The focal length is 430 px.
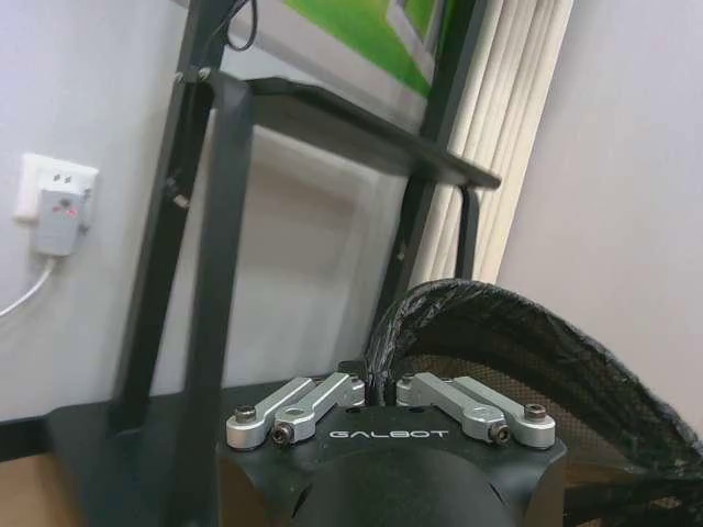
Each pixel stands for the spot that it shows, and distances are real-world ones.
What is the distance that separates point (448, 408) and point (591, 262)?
112.3 centimetres

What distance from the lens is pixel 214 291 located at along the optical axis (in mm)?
467

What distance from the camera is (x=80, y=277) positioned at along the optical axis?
625 millimetres

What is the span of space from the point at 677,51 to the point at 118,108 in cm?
123.0

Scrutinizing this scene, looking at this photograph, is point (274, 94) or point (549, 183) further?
point (549, 183)

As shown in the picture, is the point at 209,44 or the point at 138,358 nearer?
the point at 209,44

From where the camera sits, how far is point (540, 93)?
3.774ft

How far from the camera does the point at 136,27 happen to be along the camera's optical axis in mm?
588

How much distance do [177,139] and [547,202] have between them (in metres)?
1.014

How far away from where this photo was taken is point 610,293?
109.5 centimetres

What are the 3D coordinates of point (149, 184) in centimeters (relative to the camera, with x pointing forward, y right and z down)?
(65.9, -30.8, -13.0)

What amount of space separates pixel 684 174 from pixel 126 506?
126.1 cm

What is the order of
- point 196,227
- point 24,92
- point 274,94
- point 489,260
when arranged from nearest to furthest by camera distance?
point 274,94 → point 24,92 → point 196,227 → point 489,260

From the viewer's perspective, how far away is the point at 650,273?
1.042 m

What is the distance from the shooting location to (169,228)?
22.45 inches

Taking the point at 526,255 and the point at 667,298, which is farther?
the point at 526,255

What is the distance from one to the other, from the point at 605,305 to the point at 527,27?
713mm

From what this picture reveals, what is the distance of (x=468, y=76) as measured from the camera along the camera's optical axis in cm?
95.6

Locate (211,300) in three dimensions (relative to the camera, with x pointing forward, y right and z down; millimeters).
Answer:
(465, -151, 32)

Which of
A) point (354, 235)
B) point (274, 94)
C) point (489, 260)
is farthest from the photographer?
point (489, 260)

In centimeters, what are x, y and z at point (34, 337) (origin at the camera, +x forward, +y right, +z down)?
(60.4, -44.4, 9.4)

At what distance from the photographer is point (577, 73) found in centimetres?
117.6

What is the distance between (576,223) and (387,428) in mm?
1166
